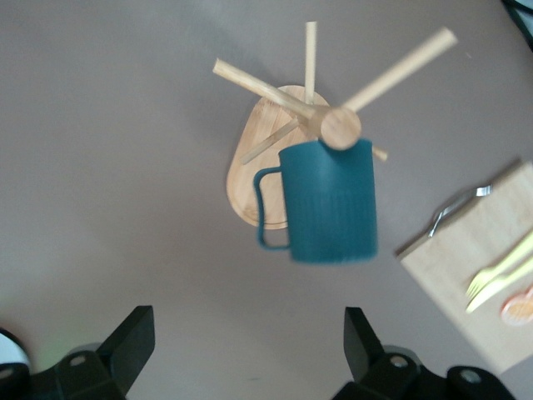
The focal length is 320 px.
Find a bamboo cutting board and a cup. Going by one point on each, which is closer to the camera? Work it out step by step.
Bamboo cutting board: at (443, 262), depth ≈ 52.7 cm
Cup: at (328, 182), depth ≈ 24.4 cm
Compare the depths: 24.4 < 52.7
Closer: cup
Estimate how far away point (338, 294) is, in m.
0.564
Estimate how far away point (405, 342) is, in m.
0.597
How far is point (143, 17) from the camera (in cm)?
42.8
